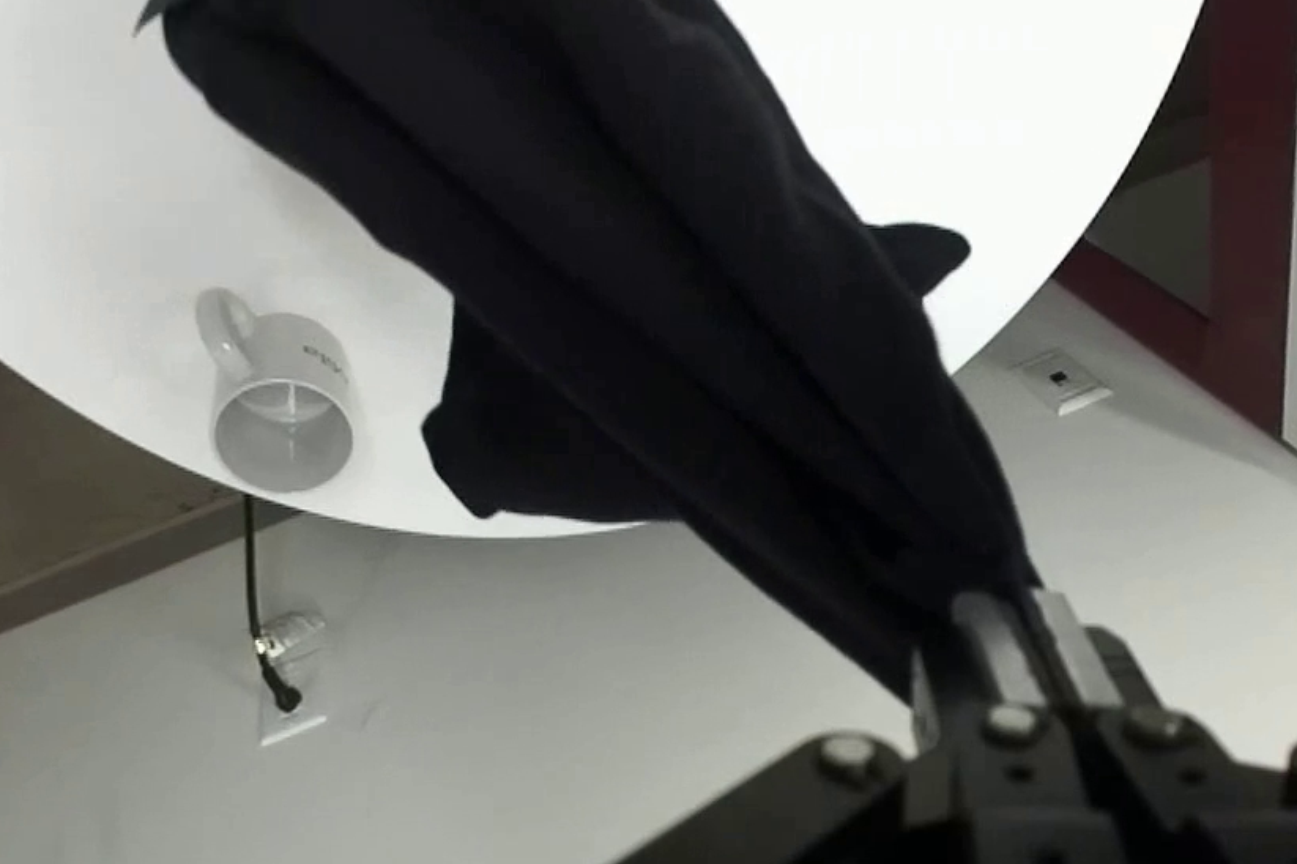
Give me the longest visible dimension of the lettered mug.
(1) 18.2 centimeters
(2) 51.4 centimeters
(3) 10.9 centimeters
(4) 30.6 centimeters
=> (3) 10.9 centimeters
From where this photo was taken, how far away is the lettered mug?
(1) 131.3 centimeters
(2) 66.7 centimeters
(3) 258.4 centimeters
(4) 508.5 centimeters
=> (2) 66.7 centimeters
